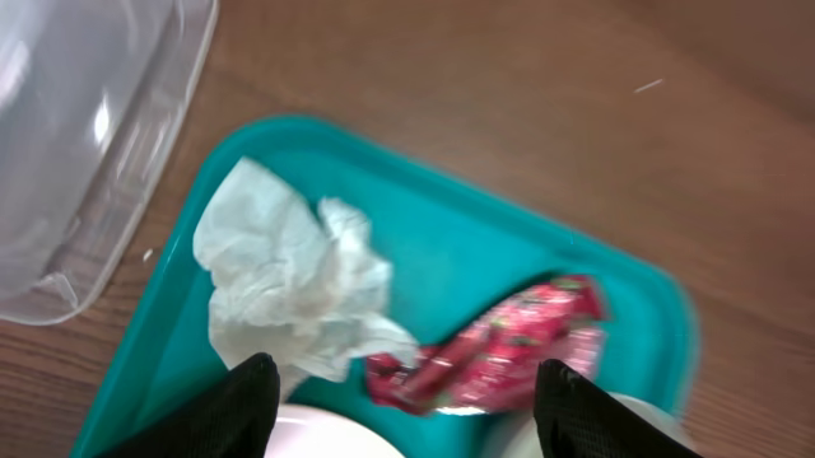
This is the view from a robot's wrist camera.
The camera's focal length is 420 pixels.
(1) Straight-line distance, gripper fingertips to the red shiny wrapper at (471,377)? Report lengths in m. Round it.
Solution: The fingertips are 0.13 m from the red shiny wrapper at (471,377).
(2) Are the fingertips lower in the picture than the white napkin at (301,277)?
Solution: Yes.
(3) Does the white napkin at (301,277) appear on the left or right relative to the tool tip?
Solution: From what I can see, left.
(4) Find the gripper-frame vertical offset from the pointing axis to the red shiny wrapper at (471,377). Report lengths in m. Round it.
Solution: The up/down move of the end effector in its own frame that lines it up with the red shiny wrapper at (471,377) is 0.09 m down.
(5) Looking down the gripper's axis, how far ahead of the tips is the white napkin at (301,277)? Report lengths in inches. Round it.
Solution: Something like 4 in.
